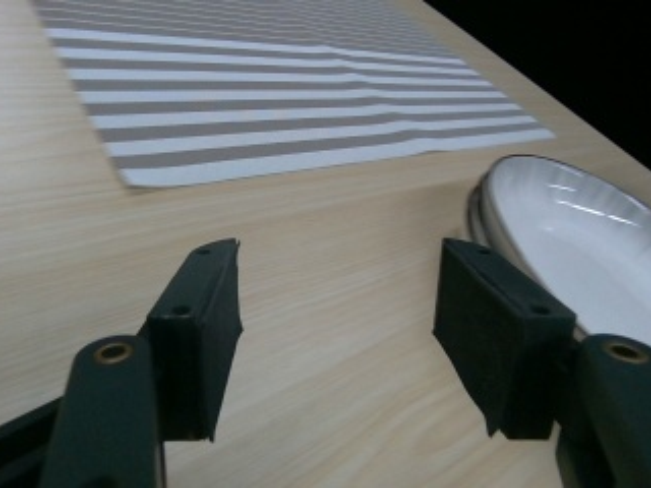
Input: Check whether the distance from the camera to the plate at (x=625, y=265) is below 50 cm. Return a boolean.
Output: true
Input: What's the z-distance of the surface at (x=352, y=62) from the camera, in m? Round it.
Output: roughly 0.41 m
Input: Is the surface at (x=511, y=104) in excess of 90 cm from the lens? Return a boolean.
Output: false
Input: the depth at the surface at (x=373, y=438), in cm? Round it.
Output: roughly 17 cm
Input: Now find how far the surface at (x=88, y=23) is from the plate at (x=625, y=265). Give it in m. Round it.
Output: roughly 0.38 m
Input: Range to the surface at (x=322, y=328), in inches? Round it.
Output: roughly 8 in
